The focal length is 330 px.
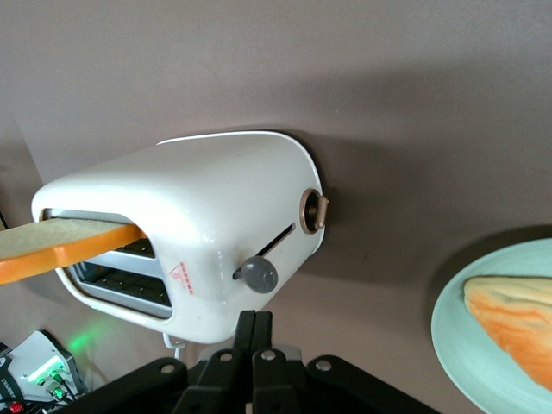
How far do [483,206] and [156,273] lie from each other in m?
0.25

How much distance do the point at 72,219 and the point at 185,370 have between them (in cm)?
21.0

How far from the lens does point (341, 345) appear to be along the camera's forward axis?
389mm

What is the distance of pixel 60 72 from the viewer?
1.502 feet

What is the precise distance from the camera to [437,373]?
33.7cm

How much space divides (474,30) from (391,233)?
0.17 meters

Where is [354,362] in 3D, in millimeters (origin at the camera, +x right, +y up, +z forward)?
(87, -183, 389)

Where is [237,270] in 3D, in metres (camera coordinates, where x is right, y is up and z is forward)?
(-0.026, -0.039, 0.206)

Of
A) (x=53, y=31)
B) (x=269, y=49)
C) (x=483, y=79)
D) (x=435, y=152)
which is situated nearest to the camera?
(x=483, y=79)

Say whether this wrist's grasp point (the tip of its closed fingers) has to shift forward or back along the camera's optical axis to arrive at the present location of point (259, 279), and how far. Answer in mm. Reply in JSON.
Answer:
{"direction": "forward", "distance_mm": 43}

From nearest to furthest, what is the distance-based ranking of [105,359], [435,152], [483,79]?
[483,79], [435,152], [105,359]

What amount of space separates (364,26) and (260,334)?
236 mm

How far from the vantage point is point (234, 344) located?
4.74 inches

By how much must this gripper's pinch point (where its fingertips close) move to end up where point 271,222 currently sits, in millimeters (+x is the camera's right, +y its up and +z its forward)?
(4, 43, 83)

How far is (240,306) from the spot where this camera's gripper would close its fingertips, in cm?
6.6

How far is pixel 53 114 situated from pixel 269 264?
49.5 cm

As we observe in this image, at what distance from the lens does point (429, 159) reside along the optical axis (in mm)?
265

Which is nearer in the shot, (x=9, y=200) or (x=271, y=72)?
(x=271, y=72)

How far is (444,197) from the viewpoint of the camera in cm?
27.0

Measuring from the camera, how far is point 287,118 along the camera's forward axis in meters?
0.31

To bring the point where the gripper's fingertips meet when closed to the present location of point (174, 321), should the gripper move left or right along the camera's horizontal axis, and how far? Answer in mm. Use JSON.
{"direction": "left", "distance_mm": 66}

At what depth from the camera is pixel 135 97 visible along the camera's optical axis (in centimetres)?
40.3

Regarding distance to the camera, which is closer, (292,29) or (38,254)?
(38,254)

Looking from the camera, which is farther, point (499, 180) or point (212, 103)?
point (212, 103)

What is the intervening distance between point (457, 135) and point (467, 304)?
0.14 metres

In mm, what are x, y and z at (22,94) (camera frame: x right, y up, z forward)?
(-413, 182, 529)

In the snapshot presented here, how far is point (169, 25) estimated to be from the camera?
0.34 m
